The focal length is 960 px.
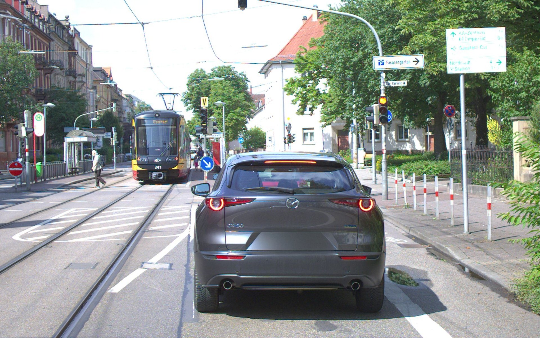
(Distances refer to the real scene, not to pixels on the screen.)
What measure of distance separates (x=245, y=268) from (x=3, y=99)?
215ft

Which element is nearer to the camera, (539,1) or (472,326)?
(472,326)

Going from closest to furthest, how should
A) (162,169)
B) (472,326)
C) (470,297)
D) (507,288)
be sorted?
(472,326)
(470,297)
(507,288)
(162,169)

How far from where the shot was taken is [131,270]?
12303 mm

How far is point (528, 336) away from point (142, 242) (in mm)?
8690

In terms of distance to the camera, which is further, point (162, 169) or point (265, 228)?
point (162, 169)

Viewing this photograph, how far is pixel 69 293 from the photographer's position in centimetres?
1047

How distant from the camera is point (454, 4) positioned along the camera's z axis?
136ft

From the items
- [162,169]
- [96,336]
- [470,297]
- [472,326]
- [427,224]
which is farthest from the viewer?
[162,169]

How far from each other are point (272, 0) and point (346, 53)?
804 inches

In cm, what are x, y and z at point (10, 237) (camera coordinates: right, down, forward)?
(-471, 131, 1763)

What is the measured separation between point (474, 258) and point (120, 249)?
5.41m

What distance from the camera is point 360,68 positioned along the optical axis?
48.3m

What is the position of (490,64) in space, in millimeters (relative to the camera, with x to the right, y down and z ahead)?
(3781, -1718, 16425)

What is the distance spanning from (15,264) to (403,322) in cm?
650

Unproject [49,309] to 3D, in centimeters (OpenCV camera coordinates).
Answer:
(-213, 139, 936)

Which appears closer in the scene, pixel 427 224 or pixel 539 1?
pixel 427 224

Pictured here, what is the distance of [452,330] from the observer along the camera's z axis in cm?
850

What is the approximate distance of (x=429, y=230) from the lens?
18.0 m

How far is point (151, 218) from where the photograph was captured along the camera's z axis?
70.7 ft

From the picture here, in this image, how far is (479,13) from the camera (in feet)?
134

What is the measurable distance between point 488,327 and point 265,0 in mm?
20623

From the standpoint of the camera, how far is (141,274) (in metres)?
12.0
